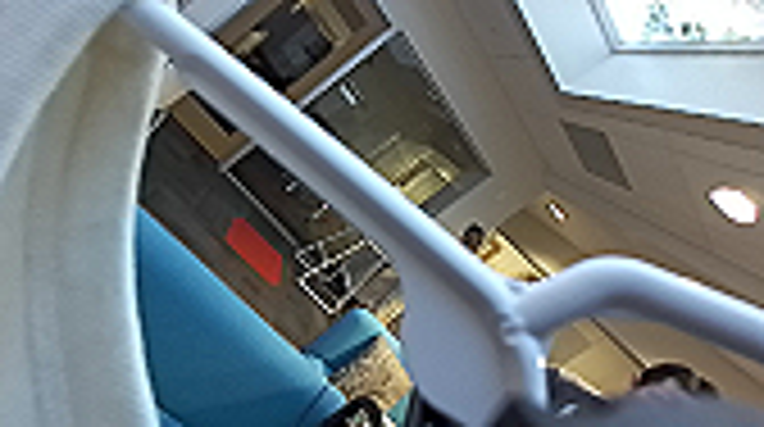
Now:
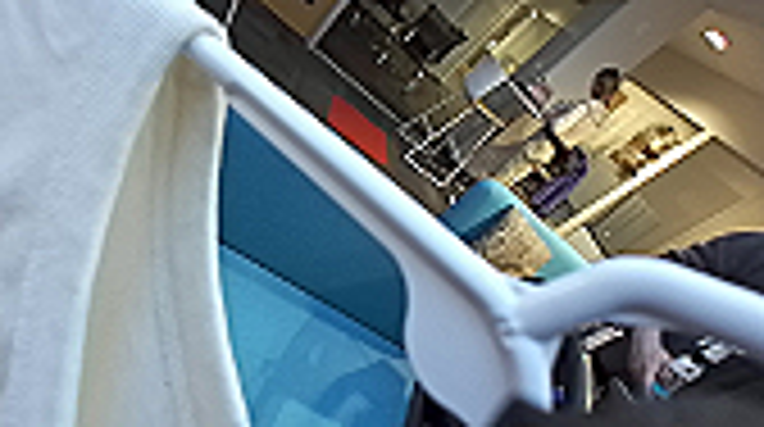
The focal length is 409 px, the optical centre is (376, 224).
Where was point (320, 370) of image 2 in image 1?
out of view
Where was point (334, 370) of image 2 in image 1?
out of view
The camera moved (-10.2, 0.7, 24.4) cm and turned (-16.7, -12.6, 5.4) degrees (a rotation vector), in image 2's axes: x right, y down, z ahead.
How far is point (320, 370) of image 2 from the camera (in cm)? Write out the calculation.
In image 1: out of view, so can't triangulate
Estimated depth ≈ 91.4 cm
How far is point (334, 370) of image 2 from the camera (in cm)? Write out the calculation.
In image 1: out of view, so can't triangulate
Estimated depth ≈ 94.2 cm
